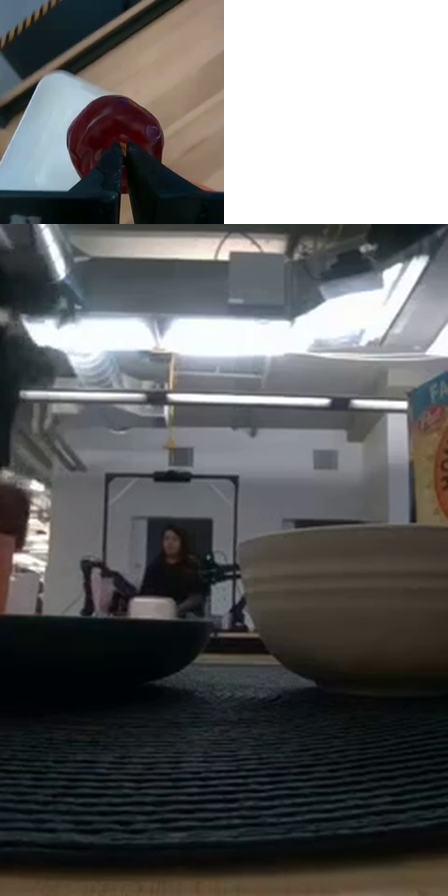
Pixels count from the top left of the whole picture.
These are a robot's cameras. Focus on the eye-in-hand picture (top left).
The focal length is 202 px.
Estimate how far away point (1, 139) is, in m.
0.31
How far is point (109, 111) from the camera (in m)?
0.13
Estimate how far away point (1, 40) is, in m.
1.21
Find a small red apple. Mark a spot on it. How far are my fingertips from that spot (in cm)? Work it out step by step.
Where the fingertips would meet: at (121, 149), depth: about 11.0 cm
Small red apple: at (114, 133), depth: about 12.2 cm
Ahead = object depth - fingertip depth = 12.2 - 11.0 = 1.2 cm
Right of the fingertips: about -0.4 cm
Down from the fingertips: about -0.7 cm
Distance = sqrt(ahead^2 + right^2 + down^2) = sqrt(1.2^2 + (-0.4)^2 + (-0.7)^2) = 1.4 cm
